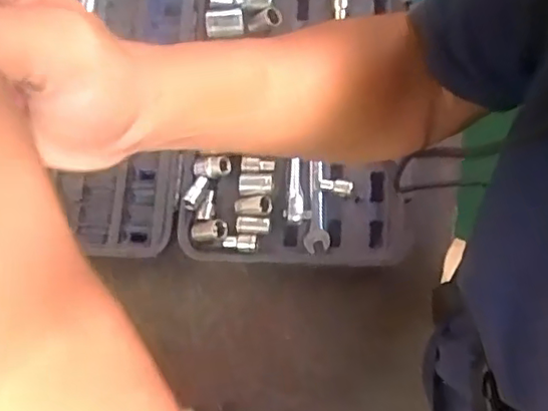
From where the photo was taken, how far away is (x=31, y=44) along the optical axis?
0.20m

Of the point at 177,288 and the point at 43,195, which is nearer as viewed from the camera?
the point at 43,195

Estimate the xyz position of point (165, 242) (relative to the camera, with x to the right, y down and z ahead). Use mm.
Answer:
(-131, 43, 753)

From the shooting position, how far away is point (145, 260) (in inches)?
29.46

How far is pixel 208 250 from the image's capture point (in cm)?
73.6

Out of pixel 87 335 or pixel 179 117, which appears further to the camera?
pixel 179 117

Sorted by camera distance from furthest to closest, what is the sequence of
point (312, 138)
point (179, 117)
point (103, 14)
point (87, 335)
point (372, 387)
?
point (103, 14), point (372, 387), point (312, 138), point (179, 117), point (87, 335)

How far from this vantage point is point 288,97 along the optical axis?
1.017 ft

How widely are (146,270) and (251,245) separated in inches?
5.28

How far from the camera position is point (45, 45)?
0.20 m

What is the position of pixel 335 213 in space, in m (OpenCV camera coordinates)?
(0.075, 0.009, 0.746)

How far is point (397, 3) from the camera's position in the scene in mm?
783

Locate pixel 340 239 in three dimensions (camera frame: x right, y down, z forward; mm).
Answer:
(80, 40, 733)

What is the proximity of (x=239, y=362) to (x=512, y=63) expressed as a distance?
0.53m

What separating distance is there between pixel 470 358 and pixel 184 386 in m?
0.38

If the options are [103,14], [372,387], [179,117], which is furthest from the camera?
[103,14]

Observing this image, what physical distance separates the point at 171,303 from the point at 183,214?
0.355 feet

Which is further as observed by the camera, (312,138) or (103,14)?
(103,14)

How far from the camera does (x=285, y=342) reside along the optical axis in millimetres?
751

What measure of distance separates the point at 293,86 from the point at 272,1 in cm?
50.8

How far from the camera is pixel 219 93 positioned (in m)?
0.28

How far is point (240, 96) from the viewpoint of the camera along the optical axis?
0.954 feet

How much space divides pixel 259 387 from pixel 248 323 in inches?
3.04
